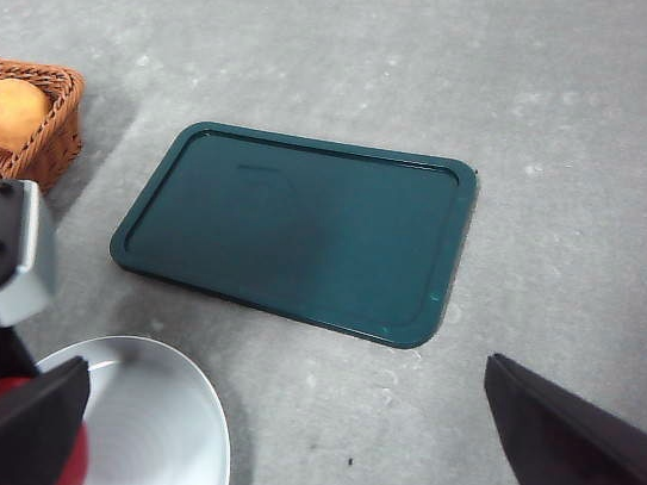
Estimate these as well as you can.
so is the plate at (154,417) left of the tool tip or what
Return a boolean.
True
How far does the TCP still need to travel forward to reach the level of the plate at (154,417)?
18.8 cm.
